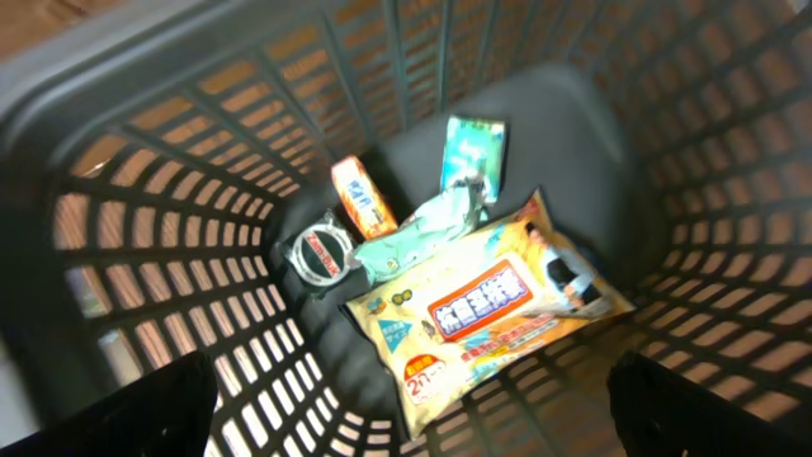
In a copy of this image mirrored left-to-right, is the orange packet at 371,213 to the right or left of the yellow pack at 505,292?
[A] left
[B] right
[B] right
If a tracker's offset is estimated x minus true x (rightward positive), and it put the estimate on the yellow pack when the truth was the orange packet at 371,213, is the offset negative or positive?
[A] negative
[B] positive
[B] positive
